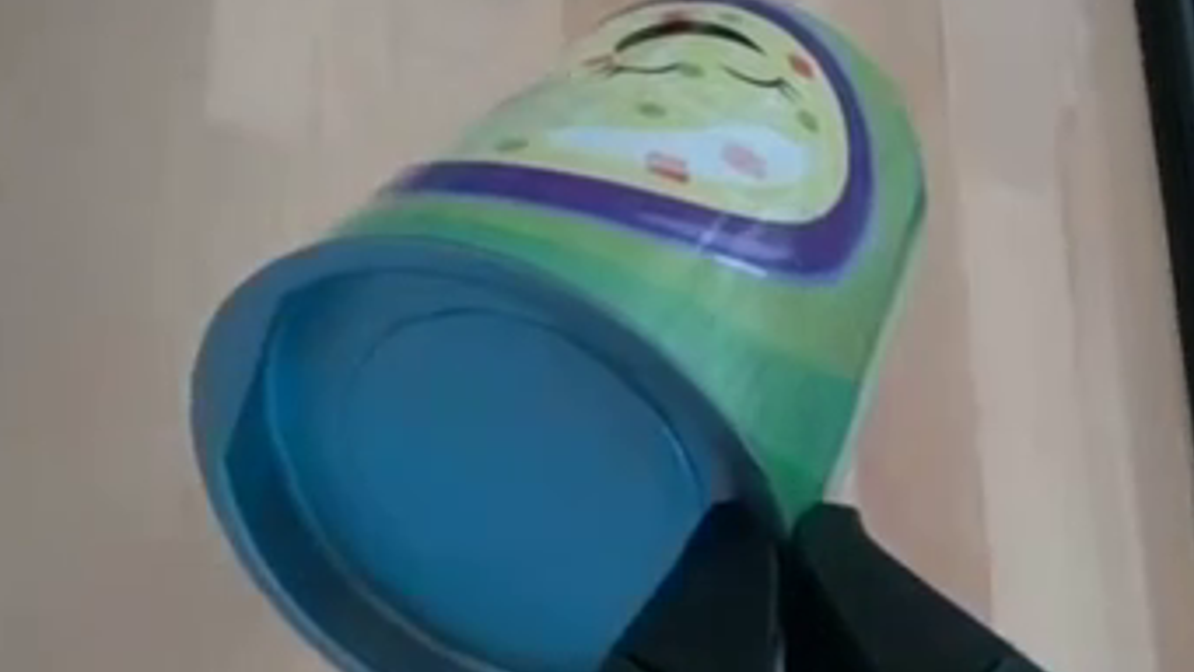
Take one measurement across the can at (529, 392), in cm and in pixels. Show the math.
Actual span: about 10.3 cm
Endpoints: (274, 600), (896, 95)
Span in the image = sqrt((896 - 274)^2 + (600 - 95)^2) = 801 px
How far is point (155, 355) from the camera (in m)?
0.262
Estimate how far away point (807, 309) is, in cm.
11.6
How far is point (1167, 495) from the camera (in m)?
0.394
